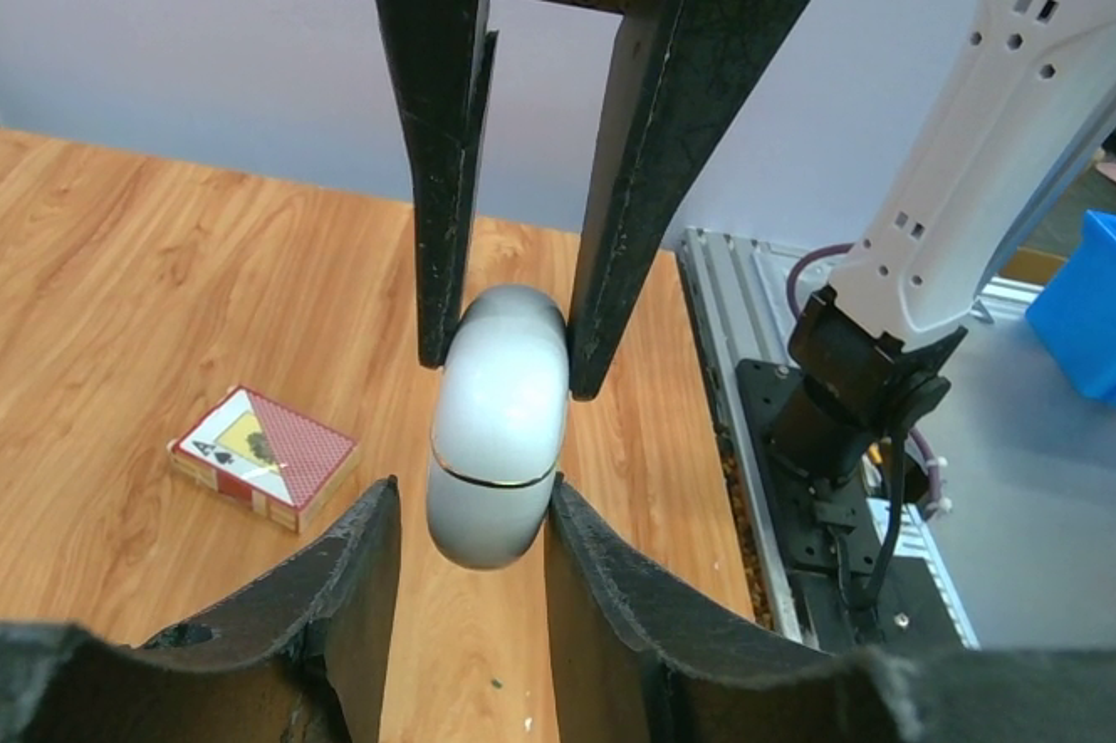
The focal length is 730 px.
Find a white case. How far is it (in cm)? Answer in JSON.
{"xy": [495, 440], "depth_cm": 11.3}
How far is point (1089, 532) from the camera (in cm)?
53.8
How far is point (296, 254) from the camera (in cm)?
61.1
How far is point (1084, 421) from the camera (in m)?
0.637
